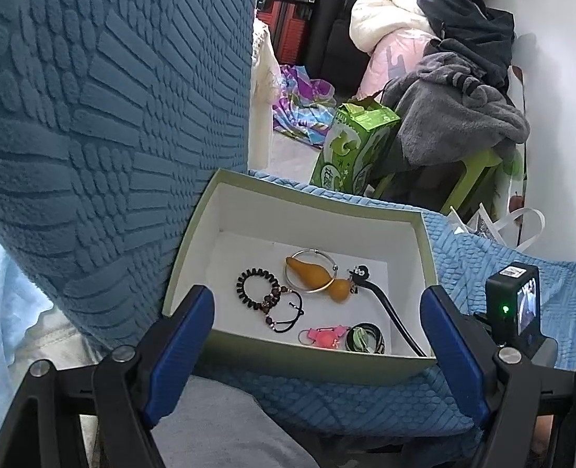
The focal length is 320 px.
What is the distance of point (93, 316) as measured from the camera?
140 mm

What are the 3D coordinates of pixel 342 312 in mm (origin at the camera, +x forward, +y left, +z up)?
(372, -63, -94)

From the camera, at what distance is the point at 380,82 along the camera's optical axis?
1.00 metres

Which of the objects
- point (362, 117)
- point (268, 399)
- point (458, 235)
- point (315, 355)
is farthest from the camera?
point (362, 117)

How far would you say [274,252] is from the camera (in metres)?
0.41

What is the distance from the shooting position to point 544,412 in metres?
0.06

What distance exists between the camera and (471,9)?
0.73 meters

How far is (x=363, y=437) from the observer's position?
0.30 m

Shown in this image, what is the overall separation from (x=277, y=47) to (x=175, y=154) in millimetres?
1417

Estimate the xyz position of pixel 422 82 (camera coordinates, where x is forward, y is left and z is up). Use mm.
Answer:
(739, -357, 403)

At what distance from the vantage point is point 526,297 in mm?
220

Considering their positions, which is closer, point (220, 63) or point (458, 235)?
point (220, 63)

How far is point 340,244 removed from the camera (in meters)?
0.40

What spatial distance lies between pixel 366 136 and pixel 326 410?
654mm

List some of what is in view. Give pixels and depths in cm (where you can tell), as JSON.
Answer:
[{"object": "pink clip", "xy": [323, 337], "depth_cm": 34.0}, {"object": "beaded bracelet", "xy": [258, 287]}, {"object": "orange gourd pendant", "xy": [318, 278], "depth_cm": 37.8}, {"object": "box", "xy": [305, 357], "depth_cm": 24.9}]

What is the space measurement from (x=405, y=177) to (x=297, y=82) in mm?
712

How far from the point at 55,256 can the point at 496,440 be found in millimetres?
152

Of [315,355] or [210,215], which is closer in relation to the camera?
[315,355]
